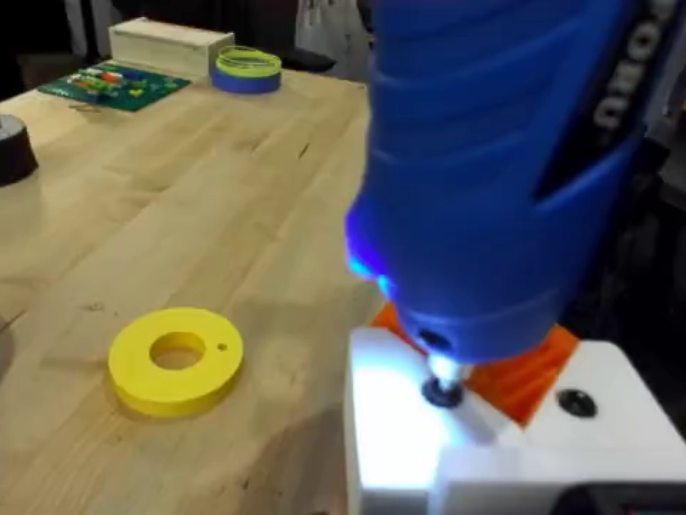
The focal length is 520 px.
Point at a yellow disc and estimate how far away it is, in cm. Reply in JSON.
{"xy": [163, 392], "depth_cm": 32.5}
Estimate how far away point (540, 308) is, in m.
0.124
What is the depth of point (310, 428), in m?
0.332
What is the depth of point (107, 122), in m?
0.699
